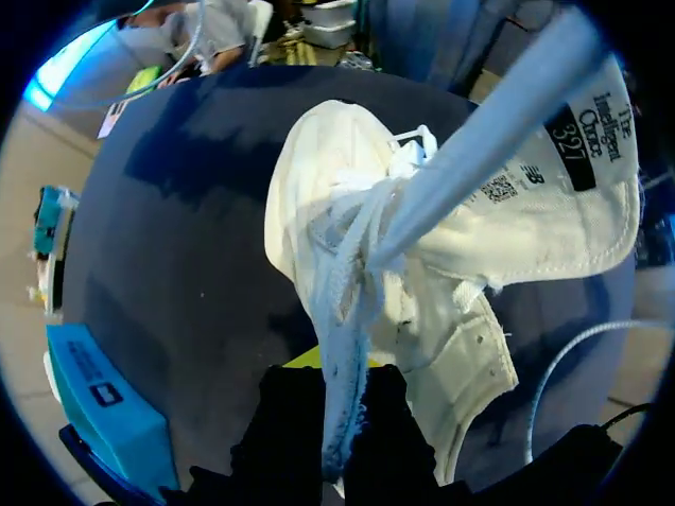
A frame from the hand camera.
Input: Please report the distance between the lens and the point at [182, 232]. Report lengths in centimetres. Spell it out.
Output: twenty-five centimetres
Input: From the camera, how far is the point at [193, 310] in centimetres? Spell it out.
Output: twenty-four centimetres
Input: Depth-wise, which is further back, the point at [463, 101] or the point at [516, 295]?
Output: the point at [463, 101]
Input: Using depth, how far is the point at [463, 101] from the point at [204, 361] in centimetres? Spell it out.
Output: fifty-three centimetres
Input: Estimate how far from the lens the point at [427, 107] is. Report lengths in centimetres. Spell it out.
Output: twenty-five centimetres
Input: the camera and the point at [204, 361] less than 10 centimetres apart?
Output: no
Input: Is the point at [201, 316] more than 10 centimetres from where the picture was taken?
Output: yes
